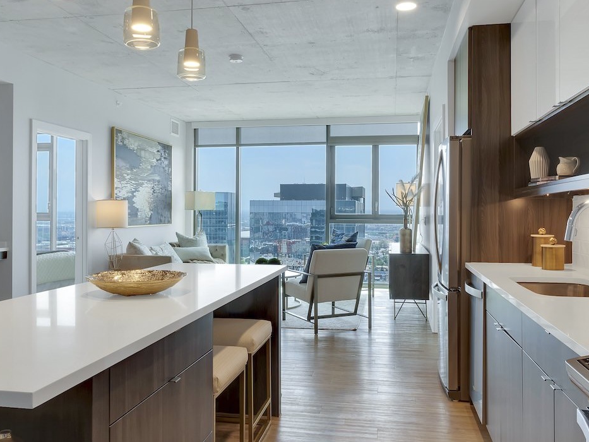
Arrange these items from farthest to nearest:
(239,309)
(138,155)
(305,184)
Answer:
(305,184)
(138,155)
(239,309)

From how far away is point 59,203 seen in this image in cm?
550

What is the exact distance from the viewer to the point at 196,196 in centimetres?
774

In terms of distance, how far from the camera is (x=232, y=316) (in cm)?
299

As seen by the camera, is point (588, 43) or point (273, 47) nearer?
point (588, 43)

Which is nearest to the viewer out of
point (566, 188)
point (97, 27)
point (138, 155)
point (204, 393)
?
point (204, 393)

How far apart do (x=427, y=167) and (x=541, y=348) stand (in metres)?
4.65

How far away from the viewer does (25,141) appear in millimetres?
4824

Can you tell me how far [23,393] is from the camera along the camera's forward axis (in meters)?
0.98

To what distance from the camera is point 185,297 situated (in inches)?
80.5

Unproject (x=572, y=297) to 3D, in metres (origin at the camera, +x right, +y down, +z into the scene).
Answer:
(1.10, 0.30, 2.19)

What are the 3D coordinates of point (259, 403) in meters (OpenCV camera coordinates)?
(-0.19, 0.97, 2.92)

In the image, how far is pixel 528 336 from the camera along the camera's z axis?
1.89 meters

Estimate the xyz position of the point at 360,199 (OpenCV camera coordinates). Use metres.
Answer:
(0.95, -0.30, 7.95)

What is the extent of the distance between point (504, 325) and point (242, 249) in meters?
6.23

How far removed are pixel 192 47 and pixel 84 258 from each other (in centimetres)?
388

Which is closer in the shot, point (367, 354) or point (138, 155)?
point (367, 354)

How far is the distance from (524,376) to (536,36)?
1.74m

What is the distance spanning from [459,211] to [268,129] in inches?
211

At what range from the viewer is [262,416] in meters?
2.92

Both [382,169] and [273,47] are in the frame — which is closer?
[273,47]

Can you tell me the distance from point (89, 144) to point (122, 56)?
128 centimetres

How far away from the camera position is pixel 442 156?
345cm
